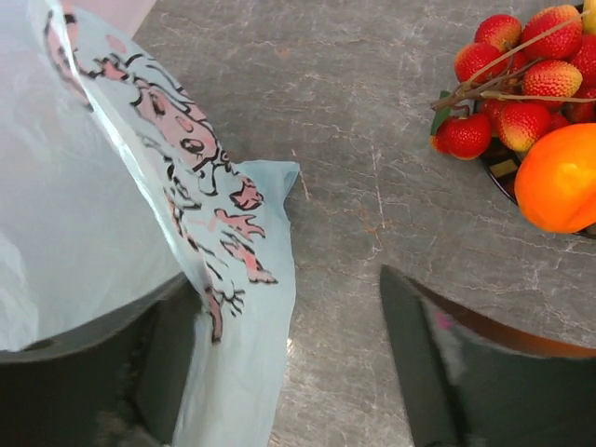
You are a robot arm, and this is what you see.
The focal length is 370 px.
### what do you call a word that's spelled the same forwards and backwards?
it's called a palindrome.

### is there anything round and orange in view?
yes, on the right

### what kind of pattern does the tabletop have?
a streaky wood grain

### Tell me the distance from the viewpoint to the dark plate near <500, 169>. (in centimetres) Round it.
33 cm.

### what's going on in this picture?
a dark gripper is over a grey, wood-grained surface, with a pale printed sheet or bag on the left and some fruit, possibly fake, at the top right.

### Between the spot at pixel <242, 150> and the spot at pixel <426, 158>, which is further from where the shot was taken?
The spot at pixel <242, 150>.

